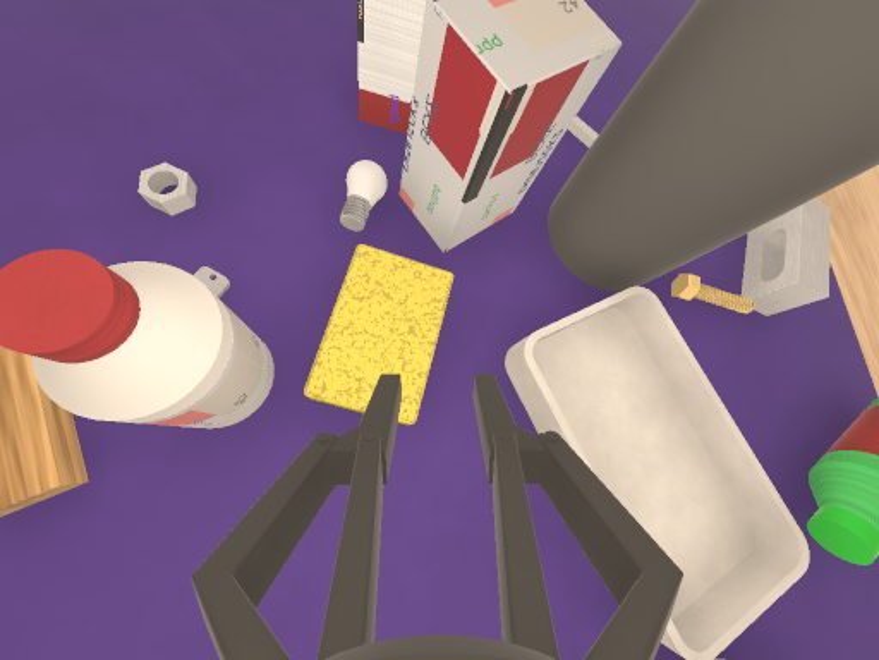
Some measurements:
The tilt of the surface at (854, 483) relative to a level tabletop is 73°.
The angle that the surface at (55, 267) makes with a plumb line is 90°.
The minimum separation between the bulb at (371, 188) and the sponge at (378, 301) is 1.7 centimeters.
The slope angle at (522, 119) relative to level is 90°.
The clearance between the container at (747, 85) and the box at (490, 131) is 2.4 centimeters.
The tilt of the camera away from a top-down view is 20°.
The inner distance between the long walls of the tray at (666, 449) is 10.0 centimeters.
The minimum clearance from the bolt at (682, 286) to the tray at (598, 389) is 4.3 centimeters.
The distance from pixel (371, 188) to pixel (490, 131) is 10.6 centimeters.
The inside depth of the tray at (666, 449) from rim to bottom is 2.7 centimeters.
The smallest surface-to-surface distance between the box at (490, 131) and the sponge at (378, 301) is 2.4 centimeters.
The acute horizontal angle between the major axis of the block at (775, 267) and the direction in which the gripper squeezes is 68°.
